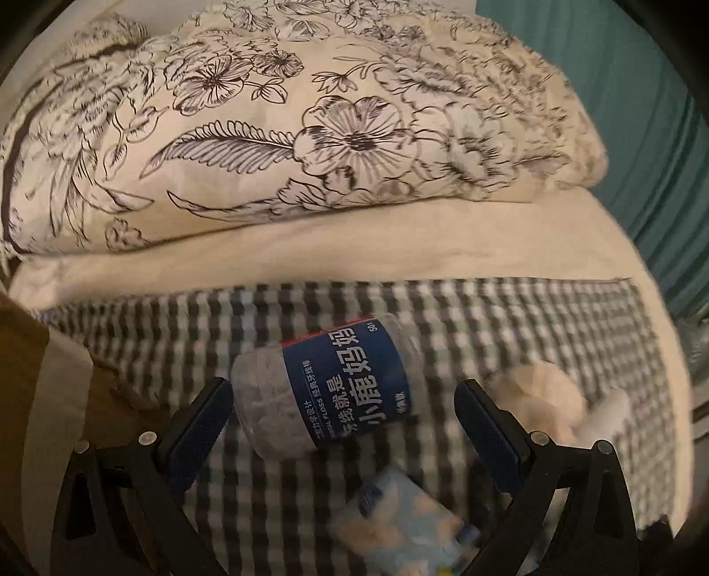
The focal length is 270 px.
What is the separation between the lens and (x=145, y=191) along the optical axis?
0.570 ft

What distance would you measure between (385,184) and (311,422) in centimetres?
19.4

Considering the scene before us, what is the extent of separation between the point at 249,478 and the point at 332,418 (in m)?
0.081

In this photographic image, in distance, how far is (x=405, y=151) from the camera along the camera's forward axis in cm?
20.1

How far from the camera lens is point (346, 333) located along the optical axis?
13.2 centimetres

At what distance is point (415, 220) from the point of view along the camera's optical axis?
0.248 m

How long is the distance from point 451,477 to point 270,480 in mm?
109

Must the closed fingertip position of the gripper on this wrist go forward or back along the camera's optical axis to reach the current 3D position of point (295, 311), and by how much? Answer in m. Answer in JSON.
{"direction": "forward", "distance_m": 0.062}

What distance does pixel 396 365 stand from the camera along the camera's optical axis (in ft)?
0.384

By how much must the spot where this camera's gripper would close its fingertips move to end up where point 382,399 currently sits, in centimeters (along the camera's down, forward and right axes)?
(0.6, -1.8, 1.7)

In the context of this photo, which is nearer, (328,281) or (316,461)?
(316,461)

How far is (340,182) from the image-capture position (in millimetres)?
207

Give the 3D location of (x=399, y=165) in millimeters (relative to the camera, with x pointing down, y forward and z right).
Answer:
(-117, 207, 47)

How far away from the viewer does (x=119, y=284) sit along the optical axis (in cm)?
20.9

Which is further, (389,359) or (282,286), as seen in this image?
(282,286)

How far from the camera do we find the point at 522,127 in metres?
0.208

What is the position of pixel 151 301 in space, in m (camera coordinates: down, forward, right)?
(-0.002, 0.190, -0.162)

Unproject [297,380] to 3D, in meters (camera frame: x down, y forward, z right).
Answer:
(0.033, 0.114, -0.020)

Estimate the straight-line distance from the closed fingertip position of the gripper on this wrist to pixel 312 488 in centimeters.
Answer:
7.5

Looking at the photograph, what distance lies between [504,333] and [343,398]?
138 mm

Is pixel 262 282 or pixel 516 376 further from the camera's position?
pixel 262 282

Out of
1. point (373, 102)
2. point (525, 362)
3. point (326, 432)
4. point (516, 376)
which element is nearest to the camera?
point (326, 432)

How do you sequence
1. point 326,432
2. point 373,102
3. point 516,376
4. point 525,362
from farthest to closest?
point 373,102, point 525,362, point 516,376, point 326,432

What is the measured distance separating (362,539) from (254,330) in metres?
0.152

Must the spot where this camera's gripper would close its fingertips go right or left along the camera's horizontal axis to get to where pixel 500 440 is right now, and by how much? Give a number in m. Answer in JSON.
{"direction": "right", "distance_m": 0.049}

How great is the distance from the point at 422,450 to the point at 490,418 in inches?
3.27

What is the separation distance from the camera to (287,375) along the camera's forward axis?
116 mm
